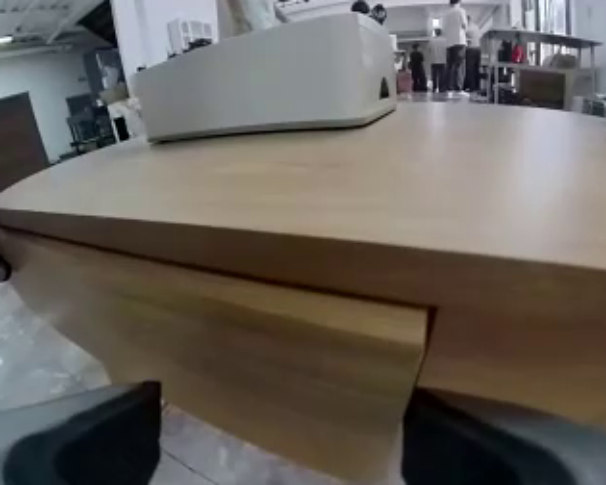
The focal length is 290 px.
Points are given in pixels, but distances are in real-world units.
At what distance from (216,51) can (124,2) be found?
5.551m

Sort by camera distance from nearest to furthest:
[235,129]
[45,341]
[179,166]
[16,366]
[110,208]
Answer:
1. [110,208]
2. [179,166]
3. [235,129]
4. [16,366]
5. [45,341]

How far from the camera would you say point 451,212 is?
0.290 feet

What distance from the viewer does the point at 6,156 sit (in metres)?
0.889

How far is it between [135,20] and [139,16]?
0.748 m

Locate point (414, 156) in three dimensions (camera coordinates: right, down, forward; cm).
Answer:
(5.1, -3.9, 12.7)

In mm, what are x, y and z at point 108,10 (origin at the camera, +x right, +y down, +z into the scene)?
(-3305, -4132, 3611)

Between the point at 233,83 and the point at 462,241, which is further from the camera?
the point at 233,83

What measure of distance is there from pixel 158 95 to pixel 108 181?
0.160 metres

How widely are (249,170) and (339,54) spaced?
12.1cm

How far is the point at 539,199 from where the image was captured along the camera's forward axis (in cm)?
7.8

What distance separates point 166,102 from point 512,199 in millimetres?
303

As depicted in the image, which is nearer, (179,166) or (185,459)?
(179,166)

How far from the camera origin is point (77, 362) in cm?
57.1

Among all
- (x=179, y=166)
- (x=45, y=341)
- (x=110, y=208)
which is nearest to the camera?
(x=110, y=208)

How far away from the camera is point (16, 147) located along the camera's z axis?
92.2 centimetres

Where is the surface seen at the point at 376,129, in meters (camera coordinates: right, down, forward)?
(0.055, -0.083, 0.206)

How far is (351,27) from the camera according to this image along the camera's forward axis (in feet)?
0.591

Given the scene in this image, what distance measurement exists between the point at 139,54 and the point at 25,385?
205.07 inches

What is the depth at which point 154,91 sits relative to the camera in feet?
0.860

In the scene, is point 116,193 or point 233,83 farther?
point 233,83

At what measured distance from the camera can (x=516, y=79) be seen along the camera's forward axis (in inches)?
115.49

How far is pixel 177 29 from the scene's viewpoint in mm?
4158
